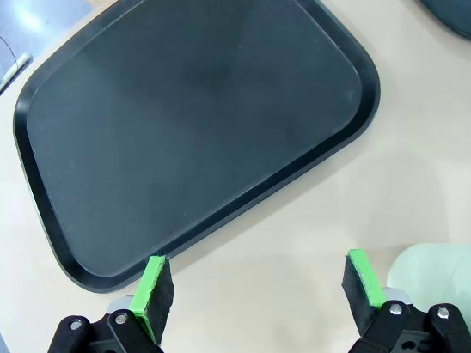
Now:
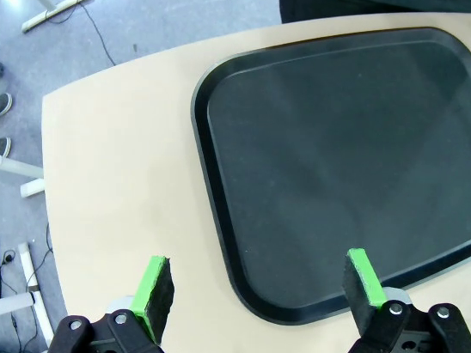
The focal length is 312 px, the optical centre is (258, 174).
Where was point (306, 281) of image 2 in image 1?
[116, 245]
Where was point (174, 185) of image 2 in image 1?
[19, 193]
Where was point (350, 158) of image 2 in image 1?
[128, 113]
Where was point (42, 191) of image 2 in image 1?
hidden
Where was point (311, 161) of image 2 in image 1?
[97, 131]
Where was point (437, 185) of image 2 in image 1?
[232, 99]
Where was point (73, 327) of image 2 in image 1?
on the gripper
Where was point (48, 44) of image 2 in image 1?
hidden
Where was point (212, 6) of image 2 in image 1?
hidden
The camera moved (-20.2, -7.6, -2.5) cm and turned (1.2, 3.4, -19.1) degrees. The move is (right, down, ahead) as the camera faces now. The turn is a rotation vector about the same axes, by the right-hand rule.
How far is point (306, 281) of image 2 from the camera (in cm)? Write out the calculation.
Match in image 1: (116, 245)
Lens distortion: too large to triangulate
Depth ~ 27.2 cm
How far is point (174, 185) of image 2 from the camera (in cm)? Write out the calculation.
Match in image 1: (19, 193)
Lens distortion: too large to triangulate
Depth ~ 29.0 cm
